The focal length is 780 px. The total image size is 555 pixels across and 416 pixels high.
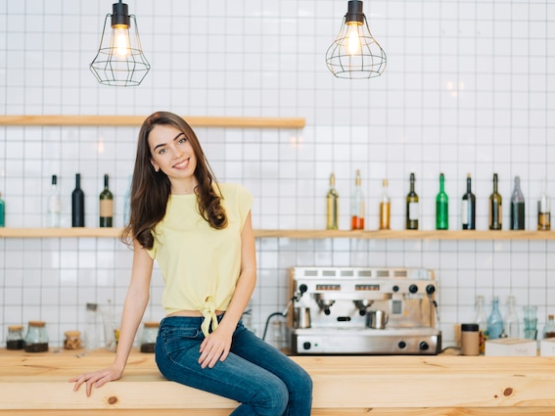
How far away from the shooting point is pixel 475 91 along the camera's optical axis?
402cm

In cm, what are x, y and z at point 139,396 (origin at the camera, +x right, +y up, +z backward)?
(-38, -52, -214)

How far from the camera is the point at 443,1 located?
4.02 meters

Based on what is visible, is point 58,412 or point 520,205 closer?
point 58,412

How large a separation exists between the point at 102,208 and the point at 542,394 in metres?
2.35

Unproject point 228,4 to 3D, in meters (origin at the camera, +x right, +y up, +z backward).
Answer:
(-0.25, 1.03, -3.97)

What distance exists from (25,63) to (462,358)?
263 centimetres

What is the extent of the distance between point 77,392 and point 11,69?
2.31m

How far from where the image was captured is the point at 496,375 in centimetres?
222

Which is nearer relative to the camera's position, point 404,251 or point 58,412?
point 58,412

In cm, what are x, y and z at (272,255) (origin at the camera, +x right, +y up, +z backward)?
(-2, -24, -397)

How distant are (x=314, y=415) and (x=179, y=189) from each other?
2.52ft

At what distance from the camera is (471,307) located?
400cm

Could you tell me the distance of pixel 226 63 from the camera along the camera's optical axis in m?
3.97

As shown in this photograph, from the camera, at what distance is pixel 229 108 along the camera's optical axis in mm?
3961

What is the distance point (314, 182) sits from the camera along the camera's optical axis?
398 centimetres

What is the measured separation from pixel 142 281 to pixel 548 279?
8.24ft

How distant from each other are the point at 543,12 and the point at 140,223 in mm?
2719

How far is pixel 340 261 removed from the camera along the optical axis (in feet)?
13.1

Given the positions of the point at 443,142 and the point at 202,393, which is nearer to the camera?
the point at 202,393

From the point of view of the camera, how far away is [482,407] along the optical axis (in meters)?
2.25
